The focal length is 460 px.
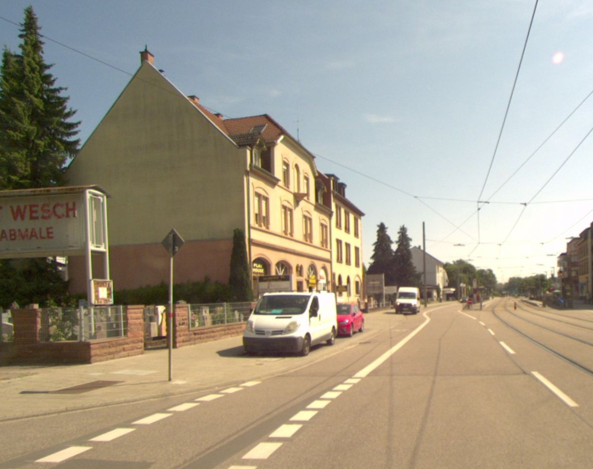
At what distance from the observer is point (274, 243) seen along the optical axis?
30966mm

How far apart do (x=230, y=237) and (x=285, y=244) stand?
18.2 ft

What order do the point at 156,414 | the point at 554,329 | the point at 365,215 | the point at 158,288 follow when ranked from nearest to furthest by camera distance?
1. the point at 156,414
2. the point at 554,329
3. the point at 158,288
4. the point at 365,215

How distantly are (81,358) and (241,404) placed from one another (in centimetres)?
614

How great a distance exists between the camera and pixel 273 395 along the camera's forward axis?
820cm

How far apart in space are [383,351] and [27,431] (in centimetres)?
1042

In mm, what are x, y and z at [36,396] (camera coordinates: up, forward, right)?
(-3030, 9056, -4661)

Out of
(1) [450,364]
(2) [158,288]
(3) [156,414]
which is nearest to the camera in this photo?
(3) [156,414]

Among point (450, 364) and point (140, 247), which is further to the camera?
point (140, 247)

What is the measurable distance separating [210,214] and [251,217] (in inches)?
94.0

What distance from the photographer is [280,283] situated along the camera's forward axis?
26859 millimetres

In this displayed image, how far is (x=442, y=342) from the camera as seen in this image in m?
15.5

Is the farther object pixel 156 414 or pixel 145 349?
pixel 145 349

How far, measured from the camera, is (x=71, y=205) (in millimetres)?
13808

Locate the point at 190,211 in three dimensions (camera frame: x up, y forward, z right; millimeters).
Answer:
(1121, 29224, -5928)

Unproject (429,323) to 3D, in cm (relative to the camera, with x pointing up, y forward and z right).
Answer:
(-544, 2665, 823)

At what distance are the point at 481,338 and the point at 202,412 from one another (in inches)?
479

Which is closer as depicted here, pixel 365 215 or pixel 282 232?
pixel 282 232

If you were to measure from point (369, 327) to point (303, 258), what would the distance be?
1119 cm

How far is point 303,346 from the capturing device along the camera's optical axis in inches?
516

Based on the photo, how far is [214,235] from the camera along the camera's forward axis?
28363mm

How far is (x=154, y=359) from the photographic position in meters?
13.6

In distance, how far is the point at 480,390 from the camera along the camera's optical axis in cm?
709
